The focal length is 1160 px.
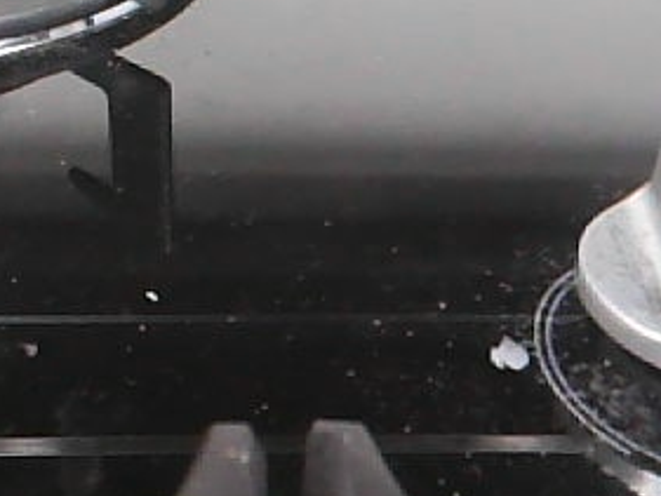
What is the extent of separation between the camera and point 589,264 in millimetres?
184

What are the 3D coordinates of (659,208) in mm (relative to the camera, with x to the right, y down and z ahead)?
(51, -6, 183)

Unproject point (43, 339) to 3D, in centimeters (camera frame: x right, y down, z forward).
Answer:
(-4.7, 1.5, 18.8)

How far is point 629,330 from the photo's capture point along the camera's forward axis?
175 millimetres

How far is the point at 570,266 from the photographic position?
0.676 ft

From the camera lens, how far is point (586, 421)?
177 millimetres

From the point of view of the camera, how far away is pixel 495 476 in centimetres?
16.8

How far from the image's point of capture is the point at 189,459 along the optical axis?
0.167 m

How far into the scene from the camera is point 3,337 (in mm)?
188

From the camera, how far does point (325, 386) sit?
181 millimetres

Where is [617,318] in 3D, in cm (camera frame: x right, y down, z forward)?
(4.3, 1.0, 17.6)

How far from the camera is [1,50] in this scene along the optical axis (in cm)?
25.4

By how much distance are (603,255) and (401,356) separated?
0.117 ft
